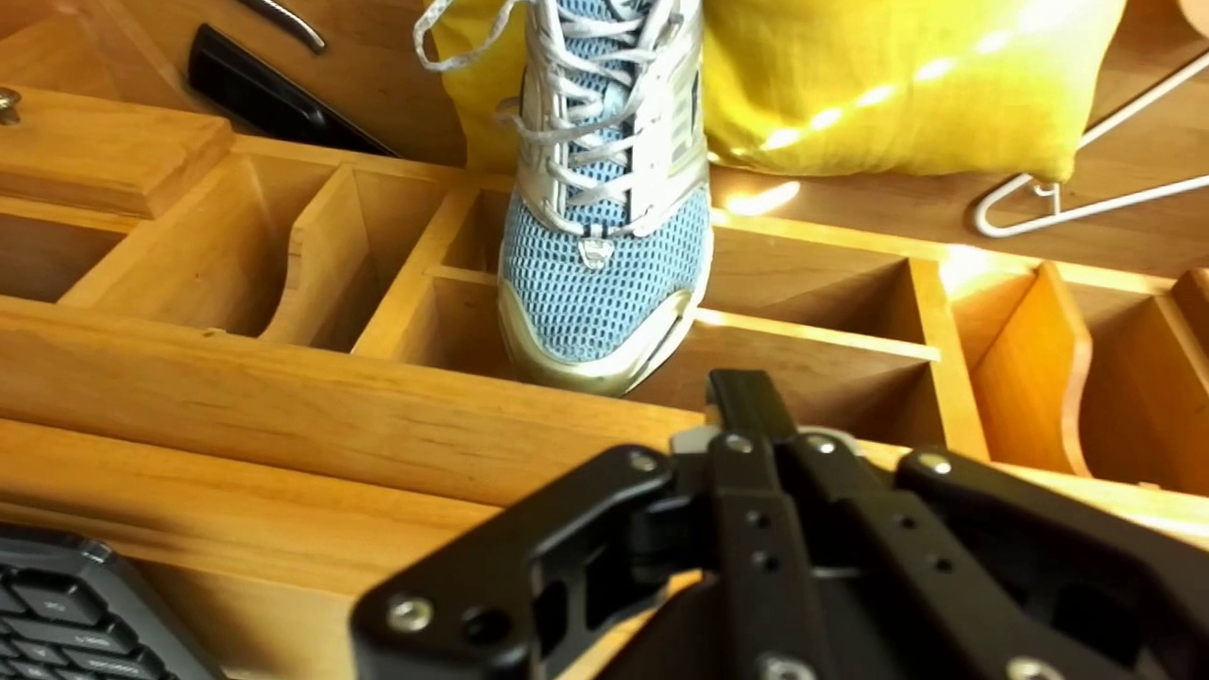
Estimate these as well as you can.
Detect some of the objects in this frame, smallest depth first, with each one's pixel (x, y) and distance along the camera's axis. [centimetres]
- black keyboard: [72, 608]; 19.7 cm
- wooden desk organizer: [276, 378]; 22.9 cm
- blue running shoe: [606, 249]; 29.8 cm
- yellow pillow: [791, 87]; 38.2 cm
- curved metal object: [9, 98]; 38.2 cm
- curved metal object: [1058, 215]; 53.8 cm
- black plastic object: [244, 86]; 54.6 cm

